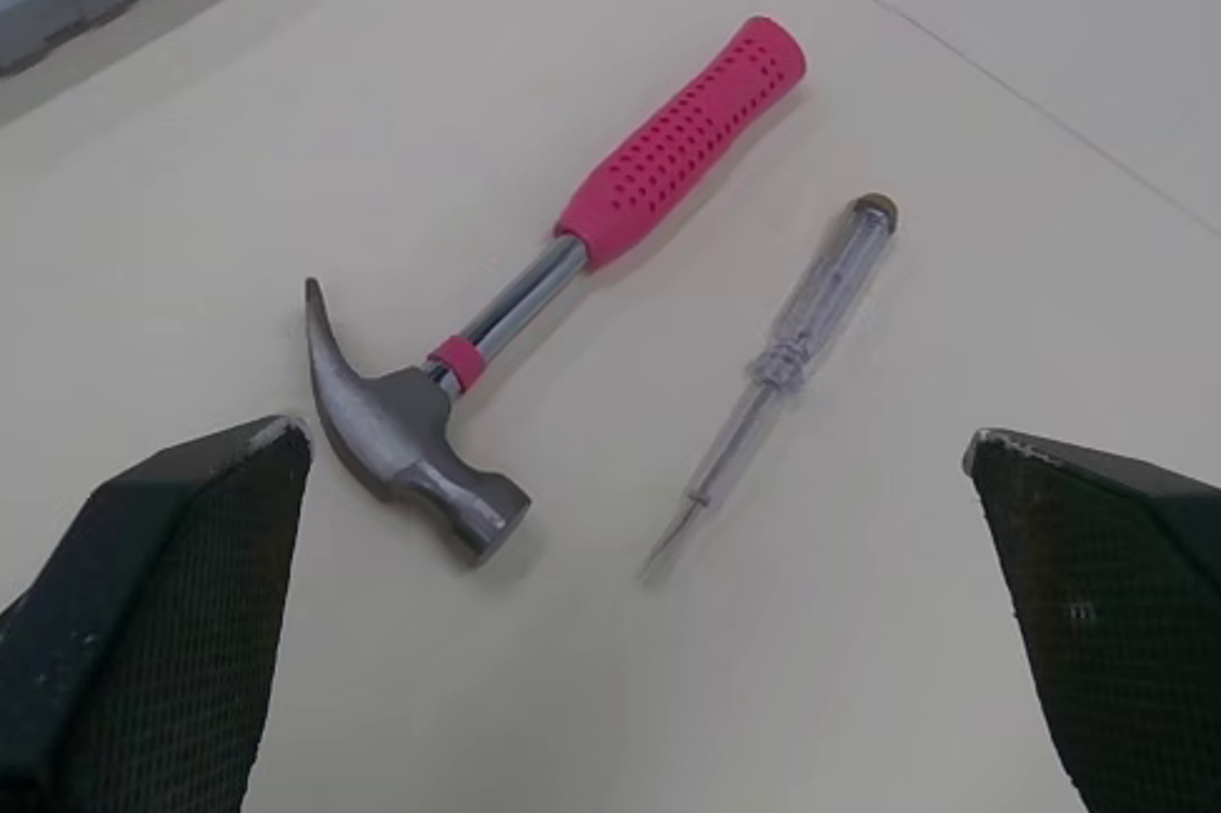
Question: Estimate the camera's range to the hammer.
Answer: around 8.3 inches

Question: What distance separates the hammer at pixel [384, 421] from the pink handle at pixel [646, 178]?
Answer: around 3.7 inches

Question: Looking at the pink handle at pixel [646, 178], how wide is it?
Answer: around 0.8 inches

